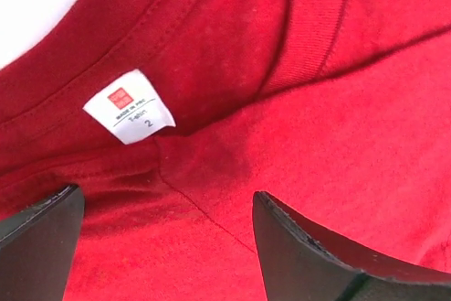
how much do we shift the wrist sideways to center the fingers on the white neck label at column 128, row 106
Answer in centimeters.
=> From here, 1.3 cm to the left.
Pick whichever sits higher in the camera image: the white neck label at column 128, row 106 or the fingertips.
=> In the camera image, the white neck label at column 128, row 106 appears higher than the fingertips.
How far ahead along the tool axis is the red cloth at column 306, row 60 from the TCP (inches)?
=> 1.4 in ahead.
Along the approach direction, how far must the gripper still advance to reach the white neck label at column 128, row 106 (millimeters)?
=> 14 mm or so.
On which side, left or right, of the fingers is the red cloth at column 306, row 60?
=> Looks like right.
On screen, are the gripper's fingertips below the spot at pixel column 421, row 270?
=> No.
